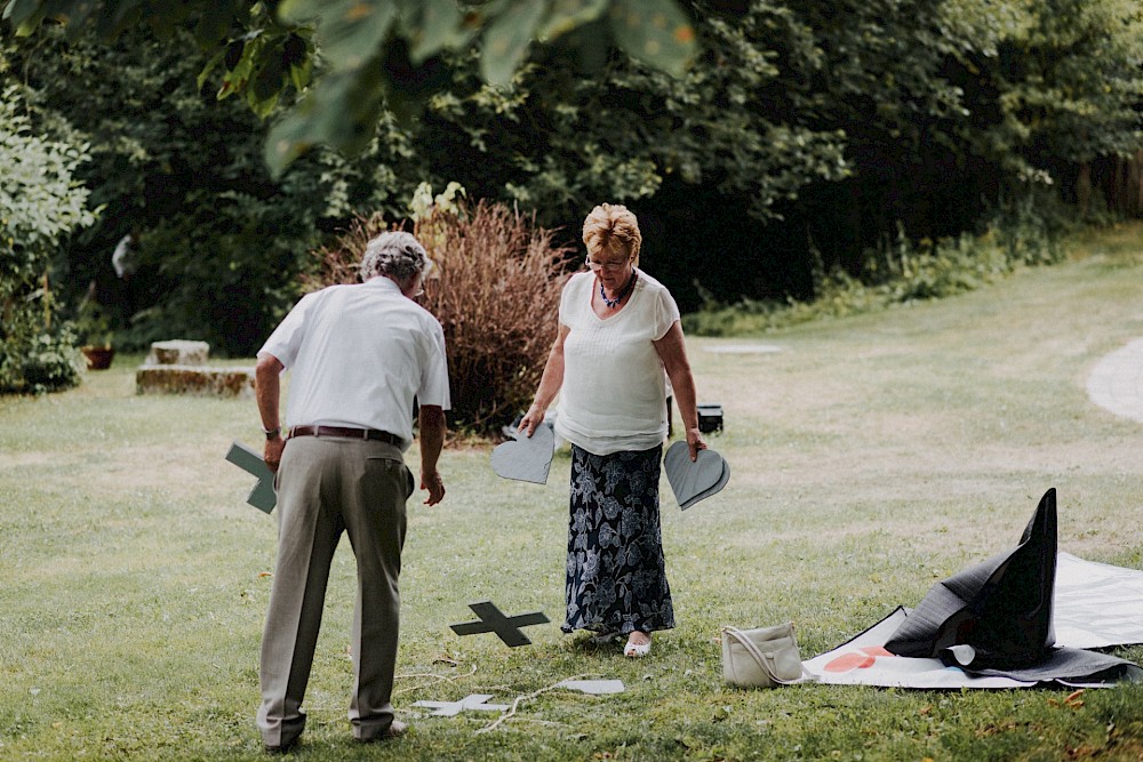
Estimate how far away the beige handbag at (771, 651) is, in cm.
978.9
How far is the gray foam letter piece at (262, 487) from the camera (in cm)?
935.2
